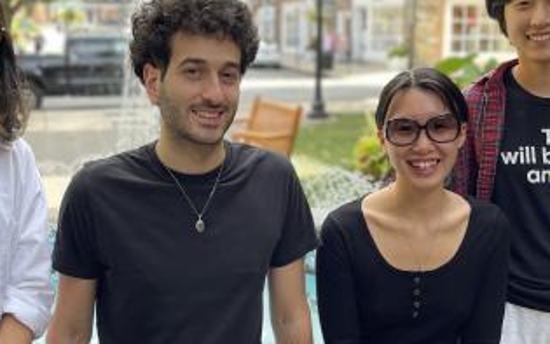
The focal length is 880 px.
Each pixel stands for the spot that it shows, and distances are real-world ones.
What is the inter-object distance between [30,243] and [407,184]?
0.99m

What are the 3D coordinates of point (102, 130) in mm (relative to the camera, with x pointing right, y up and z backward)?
(-3013, 729, -15359)

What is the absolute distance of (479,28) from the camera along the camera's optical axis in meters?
34.2

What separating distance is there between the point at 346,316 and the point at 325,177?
23.1 feet

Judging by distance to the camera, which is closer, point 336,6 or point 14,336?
point 14,336

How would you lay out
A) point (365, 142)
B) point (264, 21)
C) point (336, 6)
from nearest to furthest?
1. point (365, 142)
2. point (336, 6)
3. point (264, 21)

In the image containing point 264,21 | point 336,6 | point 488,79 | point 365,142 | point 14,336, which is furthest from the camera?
point 264,21

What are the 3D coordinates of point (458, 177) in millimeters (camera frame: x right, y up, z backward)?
(517, -15, -2506)

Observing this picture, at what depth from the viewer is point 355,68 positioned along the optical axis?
36.4 meters

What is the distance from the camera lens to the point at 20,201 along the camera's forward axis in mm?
2088

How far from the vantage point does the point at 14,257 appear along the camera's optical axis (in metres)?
2.07

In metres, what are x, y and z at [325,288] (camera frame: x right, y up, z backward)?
(0.13, -0.31, -2.35)

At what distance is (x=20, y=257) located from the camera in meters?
2.07

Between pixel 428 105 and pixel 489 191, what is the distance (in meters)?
0.32

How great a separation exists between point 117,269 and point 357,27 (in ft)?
134

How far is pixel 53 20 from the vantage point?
6960cm

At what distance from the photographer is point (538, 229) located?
7.90 feet

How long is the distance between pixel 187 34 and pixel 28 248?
2.10ft

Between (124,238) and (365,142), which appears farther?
(365,142)

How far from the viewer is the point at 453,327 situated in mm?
2375

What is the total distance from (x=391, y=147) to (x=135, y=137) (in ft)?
27.2

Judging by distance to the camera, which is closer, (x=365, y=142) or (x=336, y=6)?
(x=365, y=142)

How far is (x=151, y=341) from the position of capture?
84.9 inches
